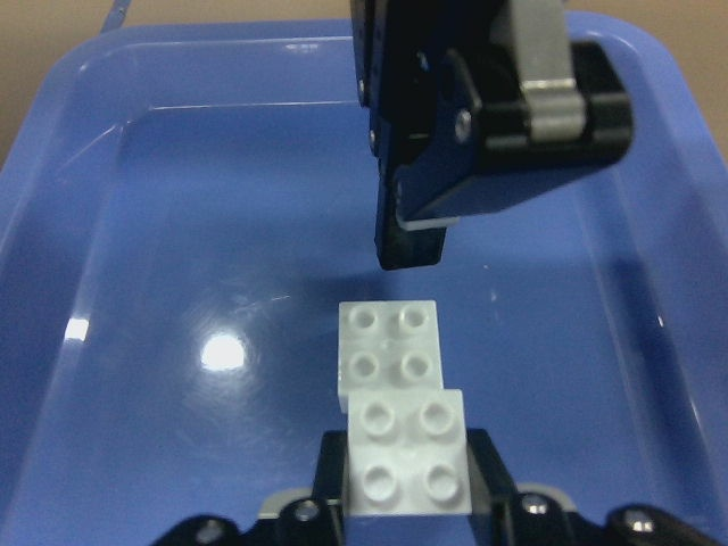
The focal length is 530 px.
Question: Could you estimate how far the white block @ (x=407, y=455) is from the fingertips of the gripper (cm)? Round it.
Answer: ~2 cm

